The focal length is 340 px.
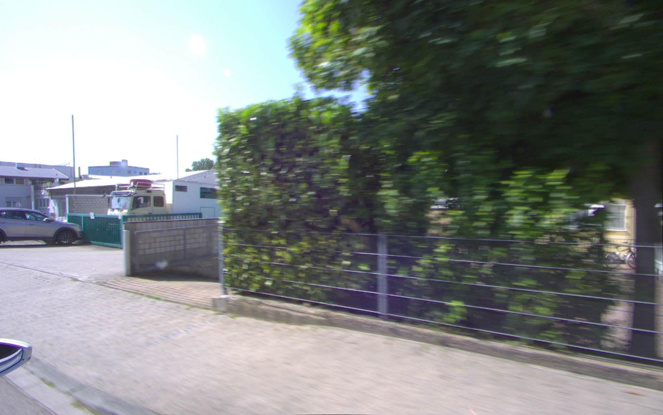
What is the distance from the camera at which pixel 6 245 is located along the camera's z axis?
48.7ft

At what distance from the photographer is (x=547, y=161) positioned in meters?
3.17

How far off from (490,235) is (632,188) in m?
2.02

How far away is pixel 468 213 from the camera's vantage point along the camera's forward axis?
321cm

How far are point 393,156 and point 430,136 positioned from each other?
0.45 metres

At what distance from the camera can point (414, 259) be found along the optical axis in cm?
352

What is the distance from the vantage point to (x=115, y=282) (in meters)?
7.06

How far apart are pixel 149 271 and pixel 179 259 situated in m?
0.88

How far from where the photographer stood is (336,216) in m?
4.01

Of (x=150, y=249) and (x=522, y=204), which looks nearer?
(x=522, y=204)

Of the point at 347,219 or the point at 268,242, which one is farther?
the point at 268,242

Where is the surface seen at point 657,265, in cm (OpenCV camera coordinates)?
(293, 45, 306)

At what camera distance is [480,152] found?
10.5 ft

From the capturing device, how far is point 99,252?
13.7 m

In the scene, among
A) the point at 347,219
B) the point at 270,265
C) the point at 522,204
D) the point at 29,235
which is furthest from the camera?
the point at 29,235

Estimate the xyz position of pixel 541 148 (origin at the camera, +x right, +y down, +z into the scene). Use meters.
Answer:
(2.00, -0.59, 3.22)

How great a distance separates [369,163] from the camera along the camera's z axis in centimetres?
378

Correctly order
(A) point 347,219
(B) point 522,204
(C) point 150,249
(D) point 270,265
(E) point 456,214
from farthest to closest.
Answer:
1. (C) point 150,249
2. (D) point 270,265
3. (A) point 347,219
4. (E) point 456,214
5. (B) point 522,204

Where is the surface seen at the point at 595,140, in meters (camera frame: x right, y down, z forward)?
(2.31, -0.62, 2.97)

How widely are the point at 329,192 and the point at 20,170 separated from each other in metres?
58.2

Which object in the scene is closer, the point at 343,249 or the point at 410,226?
the point at 410,226

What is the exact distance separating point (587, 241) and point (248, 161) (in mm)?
3674

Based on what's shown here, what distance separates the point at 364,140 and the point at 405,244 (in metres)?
1.14
